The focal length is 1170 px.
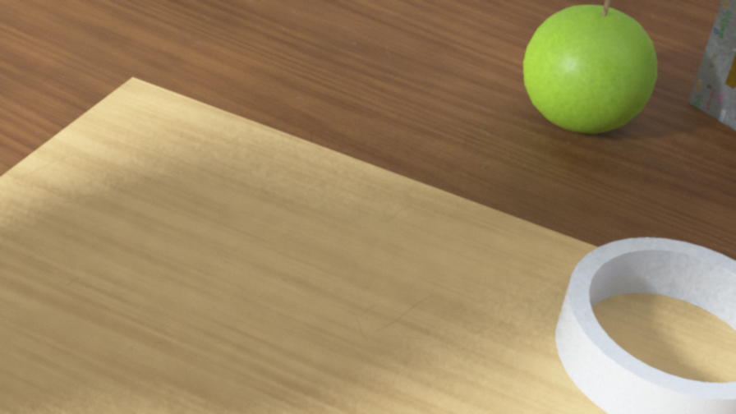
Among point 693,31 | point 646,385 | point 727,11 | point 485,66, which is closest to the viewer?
point 646,385

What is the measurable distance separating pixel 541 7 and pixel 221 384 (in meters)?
0.368

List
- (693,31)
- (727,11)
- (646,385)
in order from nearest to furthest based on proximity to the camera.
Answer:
(646,385) < (727,11) < (693,31)

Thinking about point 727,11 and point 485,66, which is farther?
point 485,66

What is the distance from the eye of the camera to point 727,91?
2.010ft

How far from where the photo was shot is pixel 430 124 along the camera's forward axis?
58.7 centimetres

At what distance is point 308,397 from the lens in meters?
0.430

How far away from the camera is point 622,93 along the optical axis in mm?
562

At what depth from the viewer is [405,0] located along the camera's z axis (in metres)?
0.691

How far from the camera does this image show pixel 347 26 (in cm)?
65.8

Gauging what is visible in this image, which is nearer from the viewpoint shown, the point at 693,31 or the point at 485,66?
the point at 485,66

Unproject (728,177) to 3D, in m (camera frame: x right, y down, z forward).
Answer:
(0.179, -0.015, 0.581)

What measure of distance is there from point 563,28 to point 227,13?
195 millimetres

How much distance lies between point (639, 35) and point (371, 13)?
0.556ft

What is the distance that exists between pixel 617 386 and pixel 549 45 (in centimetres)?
19.9

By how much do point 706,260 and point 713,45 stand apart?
169 mm

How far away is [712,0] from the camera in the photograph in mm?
742

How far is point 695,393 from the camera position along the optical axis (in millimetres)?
421

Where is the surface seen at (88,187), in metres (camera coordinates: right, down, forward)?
(-0.123, -0.008, 0.513)

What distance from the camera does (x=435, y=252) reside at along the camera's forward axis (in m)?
0.506

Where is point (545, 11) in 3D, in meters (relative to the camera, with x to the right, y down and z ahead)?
(0.106, -0.117, 0.701)

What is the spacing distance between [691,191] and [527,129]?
87 mm

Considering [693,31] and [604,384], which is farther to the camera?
[693,31]
